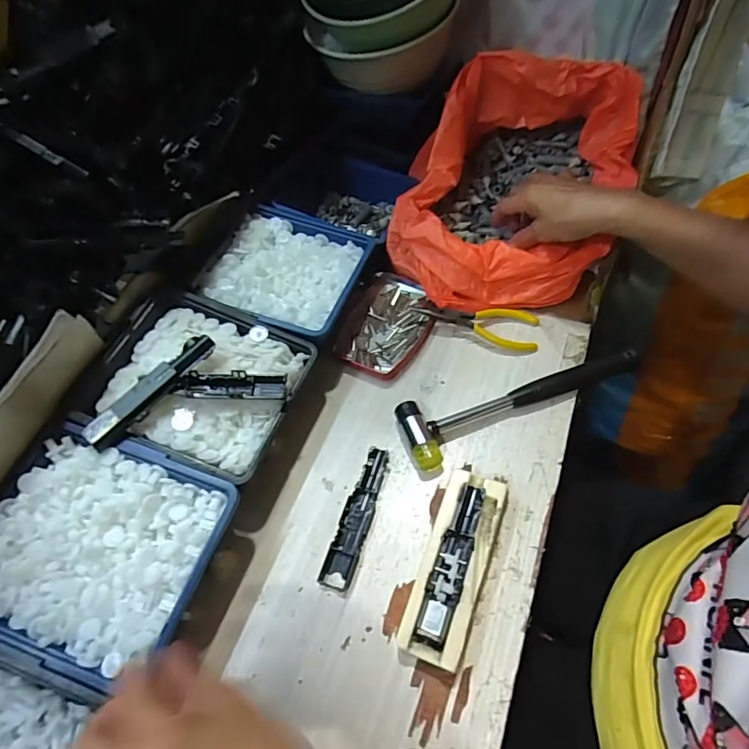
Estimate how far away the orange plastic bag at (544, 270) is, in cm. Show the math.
Opposite edges: (514, 51), (514, 308)
True size ~ 26.1 cm
Apparent size = 308 - 51 = 257 px
Focal length ~ 480 px
Depth = focal length * true size / apparent size = 480 * 26.1 / 257 = 48.7 cm
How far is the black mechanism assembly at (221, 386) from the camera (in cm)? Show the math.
Opposite edges: (174, 383), (287, 386)
True size ~ 9.3 cm
Apparent size = sqrt((287 - 174)**2 + (386 - 383)**2) = 113 px
Depth = focal length * true size / apparent size = 480 * 9.3 / 113 = 39.5 cm
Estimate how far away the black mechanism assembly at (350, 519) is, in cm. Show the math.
Opposite edges: (384, 450), (331, 589)
True size ~ 12.3 cm
Apparent size = sqrt((384 - 331)**2 + (589 - 450)**2) = 149 px
Depth = focal length * true size / apparent size = 480 * 12.3 / 149 = 39.6 cm
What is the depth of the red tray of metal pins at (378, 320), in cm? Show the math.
Opposite edges: (416, 285), (359, 370)
True size ~ 10.6 cm
Apparent size = sqrt((416 - 359)**2 + (370 - 285)**2) = 102 px
Depth = focal length * true size / apparent size = 480 * 10.6 / 102 = 49.9 cm
